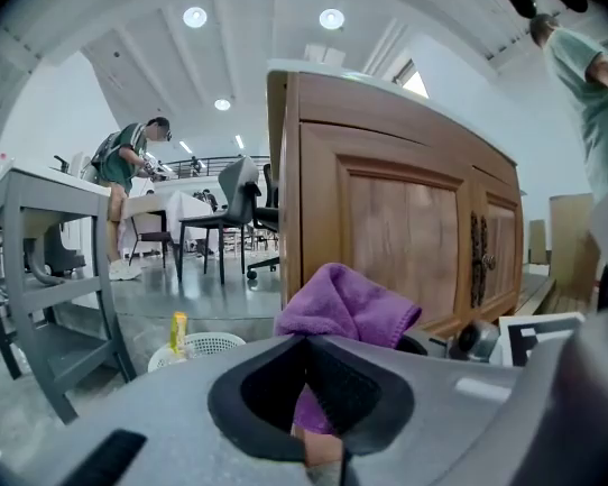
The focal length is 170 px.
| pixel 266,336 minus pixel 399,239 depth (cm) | 31.1 |
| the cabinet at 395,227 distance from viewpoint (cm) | 17.2 |
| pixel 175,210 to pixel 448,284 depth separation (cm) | 85.7 |
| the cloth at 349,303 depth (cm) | 11.4 |
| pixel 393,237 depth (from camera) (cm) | 17.1 |
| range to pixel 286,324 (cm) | 9.5 |
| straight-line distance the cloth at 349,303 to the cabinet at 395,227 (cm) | 10.7 |
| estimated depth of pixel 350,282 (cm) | 12.3 |
